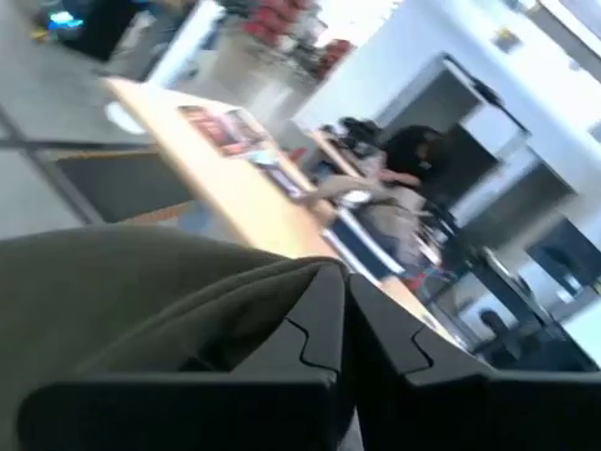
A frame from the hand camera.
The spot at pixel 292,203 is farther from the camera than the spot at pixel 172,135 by 0.26 m.
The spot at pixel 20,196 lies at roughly 1.46 m from the camera.
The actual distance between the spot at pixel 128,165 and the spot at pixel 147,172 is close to 0.11 m.
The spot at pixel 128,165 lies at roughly 2.06 m from the camera.
